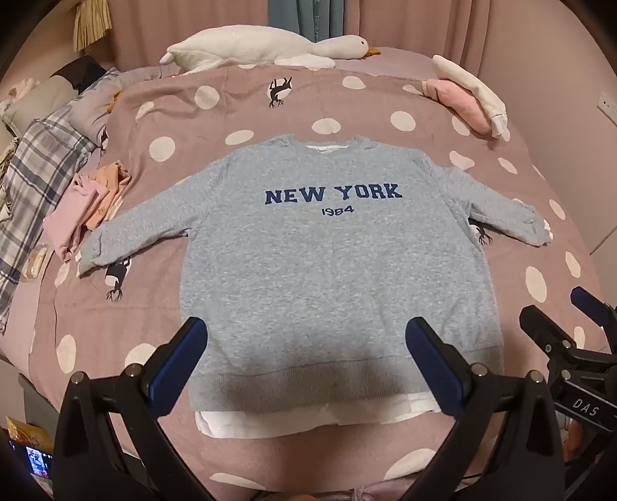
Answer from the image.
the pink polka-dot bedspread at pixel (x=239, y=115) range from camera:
47.1 cm
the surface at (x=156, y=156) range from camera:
40.5 cm
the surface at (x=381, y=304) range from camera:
23.9 cm
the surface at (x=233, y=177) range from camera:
36.4 cm
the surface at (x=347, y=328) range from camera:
22.2 cm
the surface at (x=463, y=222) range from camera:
29.3 cm
